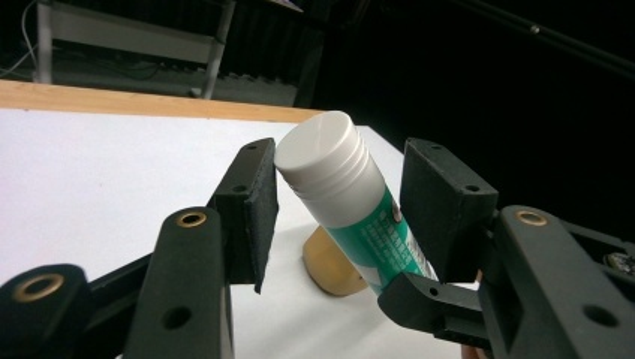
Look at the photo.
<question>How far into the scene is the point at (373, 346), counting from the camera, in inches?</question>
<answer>10.9</answer>
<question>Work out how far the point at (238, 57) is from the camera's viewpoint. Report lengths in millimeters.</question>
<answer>2330</answer>
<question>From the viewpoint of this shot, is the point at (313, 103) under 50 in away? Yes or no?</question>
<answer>no</answer>
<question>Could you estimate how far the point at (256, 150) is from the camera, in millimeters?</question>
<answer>102</answer>
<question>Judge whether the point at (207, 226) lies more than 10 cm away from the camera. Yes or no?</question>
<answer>no</answer>
